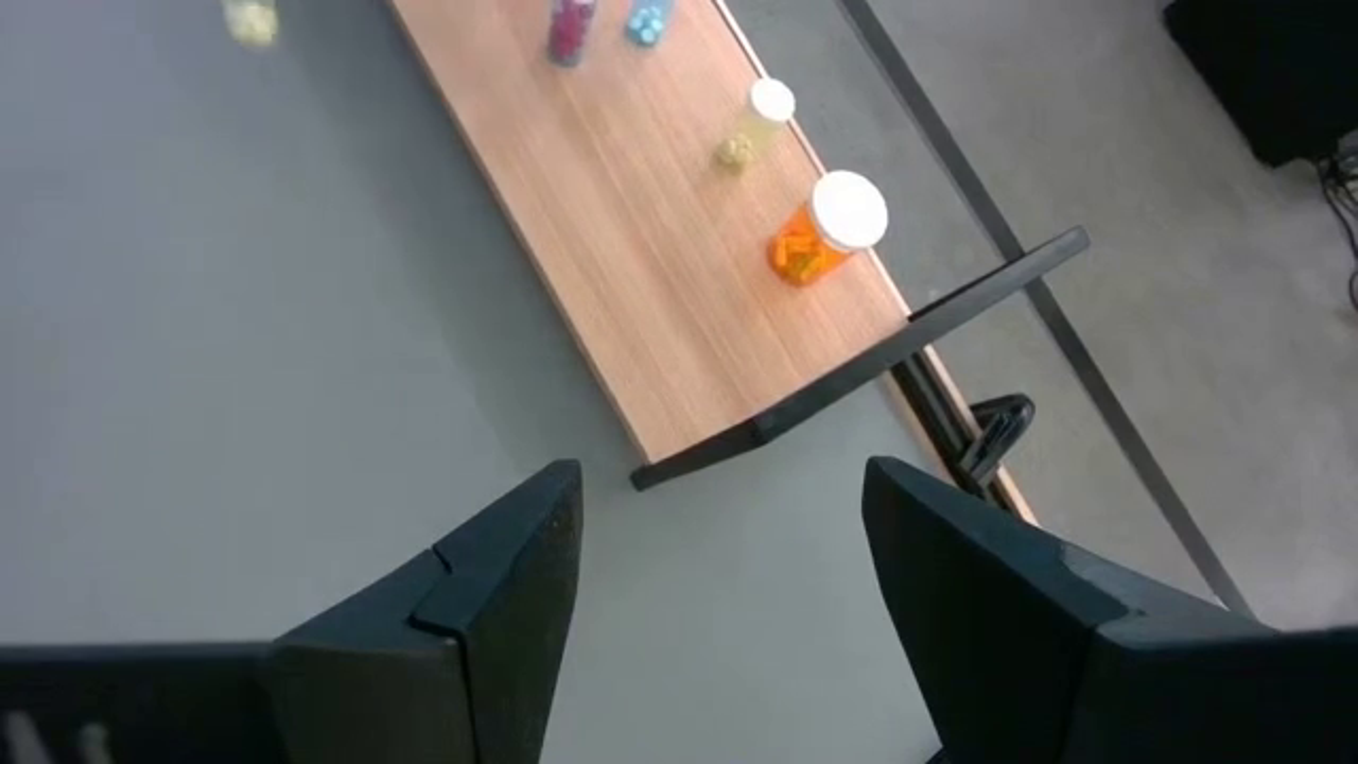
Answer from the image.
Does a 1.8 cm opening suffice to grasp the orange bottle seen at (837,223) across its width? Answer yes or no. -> No
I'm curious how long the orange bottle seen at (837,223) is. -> Approximately 7.2 cm
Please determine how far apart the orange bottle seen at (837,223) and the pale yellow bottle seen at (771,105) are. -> Approximately 7.6 cm
